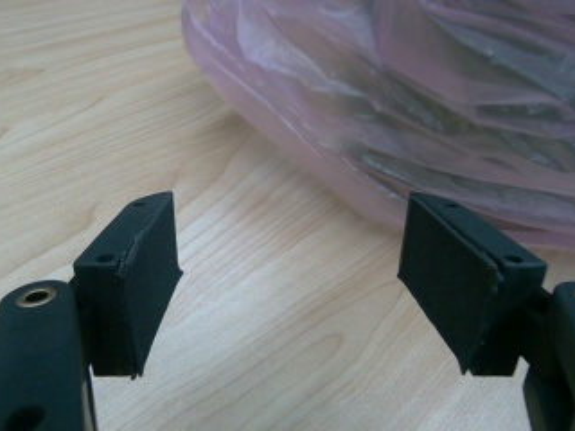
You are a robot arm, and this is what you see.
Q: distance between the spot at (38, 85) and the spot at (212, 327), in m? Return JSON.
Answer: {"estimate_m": 0.232}
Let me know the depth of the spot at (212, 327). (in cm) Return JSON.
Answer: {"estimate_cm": 16.7}
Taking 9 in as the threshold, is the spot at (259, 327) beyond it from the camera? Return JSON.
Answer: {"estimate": false}
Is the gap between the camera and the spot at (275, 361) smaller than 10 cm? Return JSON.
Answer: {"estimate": false}
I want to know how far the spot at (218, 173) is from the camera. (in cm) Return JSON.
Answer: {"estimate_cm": 23.1}
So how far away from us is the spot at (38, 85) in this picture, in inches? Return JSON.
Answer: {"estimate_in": 10.7}
